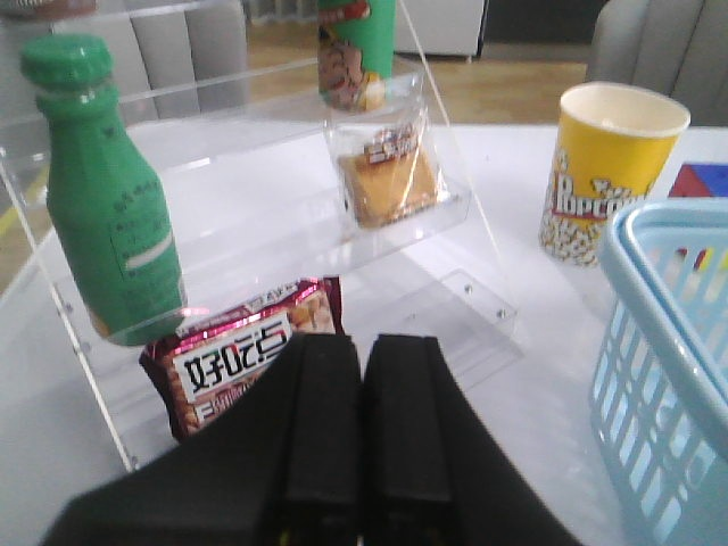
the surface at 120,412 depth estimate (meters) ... 0.467
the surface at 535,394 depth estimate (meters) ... 0.492
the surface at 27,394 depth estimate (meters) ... 0.480
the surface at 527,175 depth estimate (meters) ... 0.788
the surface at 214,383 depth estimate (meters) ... 0.369
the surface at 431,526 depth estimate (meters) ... 0.071
